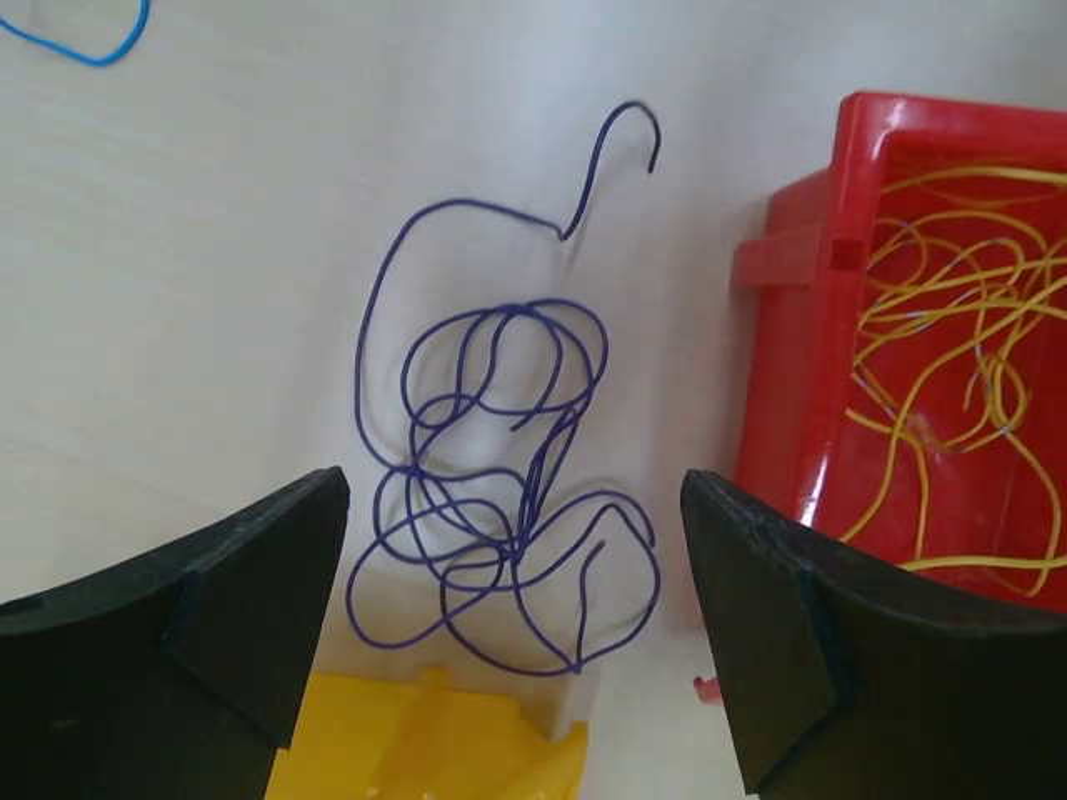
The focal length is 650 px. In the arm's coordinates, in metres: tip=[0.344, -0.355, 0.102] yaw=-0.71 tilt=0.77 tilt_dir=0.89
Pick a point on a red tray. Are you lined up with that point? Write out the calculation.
Red tray: pixel (809, 462)
Where the gripper would land, going straight down: (530, 427)
Offset right in the image ≈ 0.070 m
Offset up in the image ≈ 0.002 m
Image right, in the arm's axes = (cos(yaw), sin(yaw)) = (cos(-0.71), sin(-0.71)) = (0.758, -0.652)
Image up, in the arm's axes = (-sin(yaw), cos(yaw)) = (0.652, 0.758)
Move = offset right × image right + offset up × image up = 0.070 × (0.758, -0.652) + 0.002 × (0.652, 0.758) = (0.054, -0.044) m
Target = tip + move = (0.344, -0.355) + (0.054, -0.044) = (0.398, -0.399) m
Distance to move = √(0.054² + (-0.044)²) = 0.070 m
Lined up (within 0.02 m)? 0.070 ≥ 0.02, so no
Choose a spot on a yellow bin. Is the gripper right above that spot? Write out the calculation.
Yellow bin: pixel (384, 740)
Where the gripper would land, going straight down: (530, 427)
Offset right in the image ≈ -0.045 m
Offset up in the image ≈ -0.094 m
Image right, in the arm's axes = (cos(yaw), sin(yaw)) = (cos(-0.71), sin(-0.71)) = (0.758, -0.652)
Image up, in the arm's axes = (-sin(yaw), cos(yaw)) = (0.652, 0.758)
Move = offset right × image right + offset up × image up = -0.045 × (0.758, -0.652) + (-0.094) × (0.652, 0.758) = (-0.095, -0.042) m
Target = tip + move = (0.344, -0.355) + (-0.095, -0.042) = (0.249, -0.397) m
Distance to move = √((-0.095)² + (-0.042)²) = 0.104 m
Lined up (within 0.02 m)? 0.104 ≥ 0.02, so no
